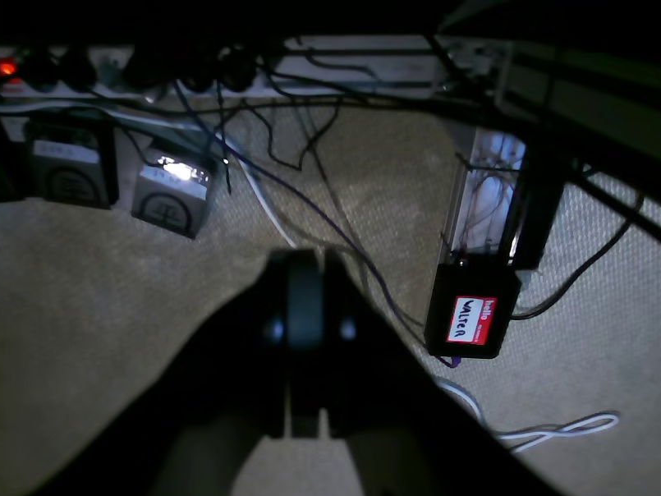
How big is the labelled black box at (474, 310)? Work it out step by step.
True span ≈ 10.5 cm
Endpoints: (430, 302), (510, 318)
Apparent span = √((510 − 430)² + (318 − 302)²) = 82 px
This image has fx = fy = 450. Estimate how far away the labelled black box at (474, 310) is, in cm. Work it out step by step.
Depth = focal length × true span ÷ apparent span = 450 × 10.5 ÷ 82 = 57.6 cm
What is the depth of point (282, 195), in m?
0.612
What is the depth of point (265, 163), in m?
0.591
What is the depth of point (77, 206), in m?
0.652
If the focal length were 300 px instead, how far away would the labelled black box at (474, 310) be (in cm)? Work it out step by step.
Depth = focal length × true span ÷ apparent span = 300 × 10.5 ÷ 82 = 38.4 cm
